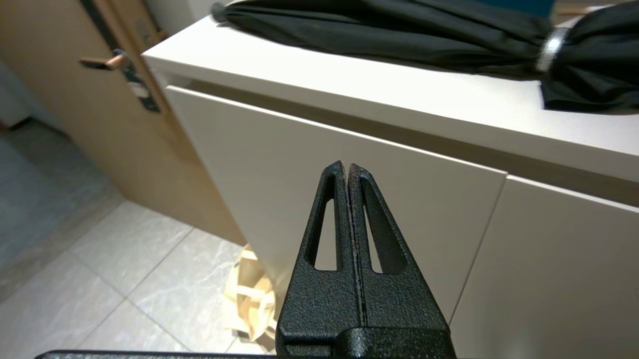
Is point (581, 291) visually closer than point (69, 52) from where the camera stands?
Yes

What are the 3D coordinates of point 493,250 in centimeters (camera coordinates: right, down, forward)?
(18.9, 7.3, 35.0)

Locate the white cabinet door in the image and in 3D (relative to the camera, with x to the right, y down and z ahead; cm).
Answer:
(426, 206), at (11.8, 2.5, 35.8)

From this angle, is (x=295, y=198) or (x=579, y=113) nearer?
(x=579, y=113)

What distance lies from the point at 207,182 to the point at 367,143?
683mm

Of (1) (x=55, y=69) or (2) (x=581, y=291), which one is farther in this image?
(1) (x=55, y=69)

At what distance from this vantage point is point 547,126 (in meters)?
0.25

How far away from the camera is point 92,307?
109.6 centimetres

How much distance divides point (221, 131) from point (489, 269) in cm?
39.2

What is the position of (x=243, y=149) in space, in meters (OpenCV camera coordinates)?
(-0.111, -0.050, 0.470)

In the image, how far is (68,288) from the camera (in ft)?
3.82

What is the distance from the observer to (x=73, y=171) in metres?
1.61

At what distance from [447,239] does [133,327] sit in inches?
41.66

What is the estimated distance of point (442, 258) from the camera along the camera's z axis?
1.342 feet

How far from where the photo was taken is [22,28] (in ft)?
2.71

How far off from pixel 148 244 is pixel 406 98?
4.033 feet

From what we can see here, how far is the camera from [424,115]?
0.926 ft

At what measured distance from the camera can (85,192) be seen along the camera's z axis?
148.8cm
